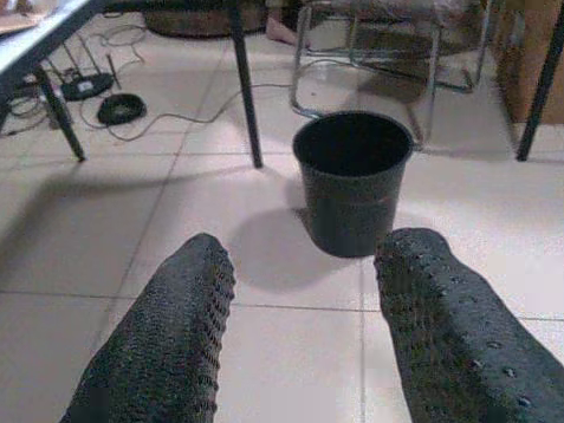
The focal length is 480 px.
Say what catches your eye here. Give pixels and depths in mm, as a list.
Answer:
- bin (351, 180): 876 mm

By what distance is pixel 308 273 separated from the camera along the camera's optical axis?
3.385 feet

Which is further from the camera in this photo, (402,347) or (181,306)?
(402,347)

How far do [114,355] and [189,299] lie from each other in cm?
1.3

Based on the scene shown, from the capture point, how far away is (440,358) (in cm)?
7.0

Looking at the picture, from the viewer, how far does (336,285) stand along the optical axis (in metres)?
1.004

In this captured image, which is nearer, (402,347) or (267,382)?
(402,347)

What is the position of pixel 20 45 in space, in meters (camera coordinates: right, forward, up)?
(-0.231, 0.414, 0.147)

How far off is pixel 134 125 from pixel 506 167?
1086 millimetres

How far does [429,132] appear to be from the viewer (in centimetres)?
127.0

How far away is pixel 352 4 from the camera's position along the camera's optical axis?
1168 millimetres

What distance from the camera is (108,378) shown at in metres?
0.061

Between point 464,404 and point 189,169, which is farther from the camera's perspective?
point 189,169

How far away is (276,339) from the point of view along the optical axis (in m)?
0.928

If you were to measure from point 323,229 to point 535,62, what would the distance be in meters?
0.722

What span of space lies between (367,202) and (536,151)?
1.994 ft

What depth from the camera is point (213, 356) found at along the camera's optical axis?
76 mm

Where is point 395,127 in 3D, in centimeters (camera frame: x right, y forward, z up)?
(23.1, 99.1, 17.2)
